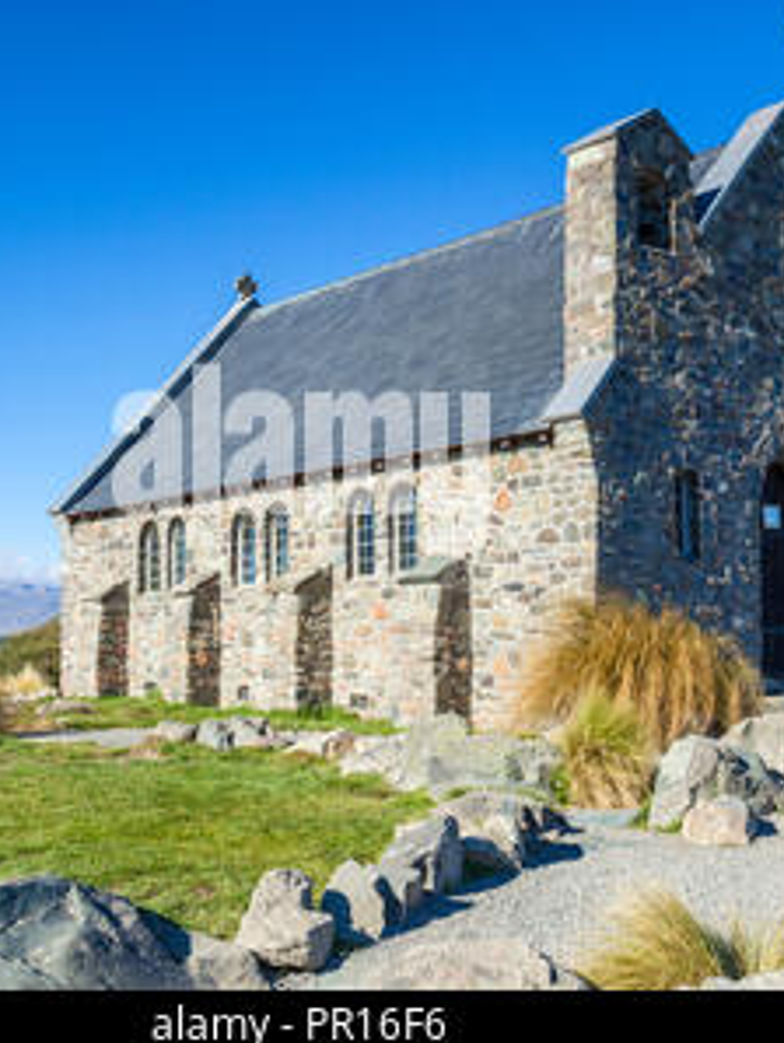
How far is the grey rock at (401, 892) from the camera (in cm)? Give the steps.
Edges: (388, 856), (408, 922)
Physical size ≈ 41.4 cm
Size in the image = sqrt((408 - 388)^2 + (922 - 856)^2) = 69 px
Focal length ≈ 1070 px
Distance = focal length * physical size / size in the image = 1070 * 41.4 / 69 = 642.0 cm
